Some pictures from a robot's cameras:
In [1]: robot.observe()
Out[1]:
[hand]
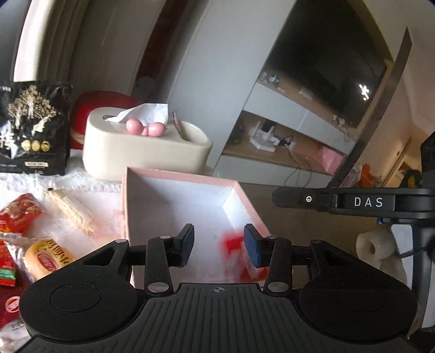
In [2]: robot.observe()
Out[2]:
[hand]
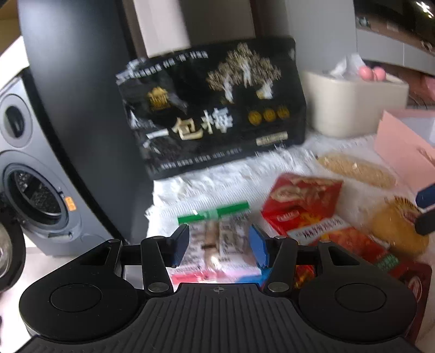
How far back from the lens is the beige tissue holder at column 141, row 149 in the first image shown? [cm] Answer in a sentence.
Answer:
It's 30 centimeters away.
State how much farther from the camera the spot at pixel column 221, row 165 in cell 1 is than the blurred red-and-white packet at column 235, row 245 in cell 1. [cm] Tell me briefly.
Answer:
by 107 centimeters
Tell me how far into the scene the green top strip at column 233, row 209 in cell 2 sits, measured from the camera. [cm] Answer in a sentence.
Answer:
It's roughly 20 centimeters from the lens.
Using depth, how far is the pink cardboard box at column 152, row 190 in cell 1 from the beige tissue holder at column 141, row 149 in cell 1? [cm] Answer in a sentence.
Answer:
It's about 7 centimeters.
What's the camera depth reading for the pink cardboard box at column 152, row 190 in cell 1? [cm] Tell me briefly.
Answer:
Somewhere near 30 centimeters.
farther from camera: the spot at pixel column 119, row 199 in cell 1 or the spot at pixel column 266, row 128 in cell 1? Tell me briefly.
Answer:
the spot at pixel column 266, row 128 in cell 1
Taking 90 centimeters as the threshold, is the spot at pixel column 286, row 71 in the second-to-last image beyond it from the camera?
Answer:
Yep.
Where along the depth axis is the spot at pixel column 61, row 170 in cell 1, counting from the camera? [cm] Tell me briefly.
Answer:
27 centimeters from the camera.
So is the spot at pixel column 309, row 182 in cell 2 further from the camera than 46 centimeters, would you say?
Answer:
Nope.
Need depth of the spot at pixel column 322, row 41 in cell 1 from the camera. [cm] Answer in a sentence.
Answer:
It's about 112 centimeters away.
